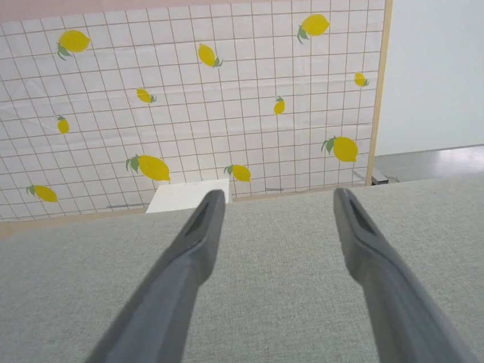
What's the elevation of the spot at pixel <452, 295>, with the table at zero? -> It's 0.000 m up.
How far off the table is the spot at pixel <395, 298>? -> Its height is 0.124 m.
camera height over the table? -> It's 0.180 m up.
